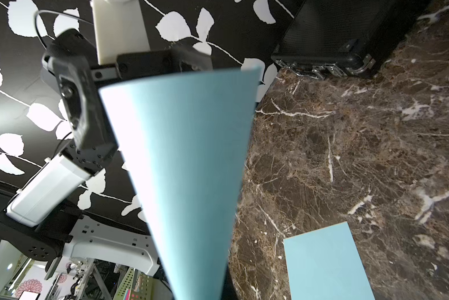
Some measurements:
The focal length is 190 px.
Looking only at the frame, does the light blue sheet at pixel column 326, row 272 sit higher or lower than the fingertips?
lower
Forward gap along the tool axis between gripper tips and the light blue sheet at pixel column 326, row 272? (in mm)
104 millimeters
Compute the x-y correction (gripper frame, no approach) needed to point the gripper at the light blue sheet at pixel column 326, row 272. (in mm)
right 178 millimeters / down 204 millimeters
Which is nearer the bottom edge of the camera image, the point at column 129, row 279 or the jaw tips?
the point at column 129, row 279
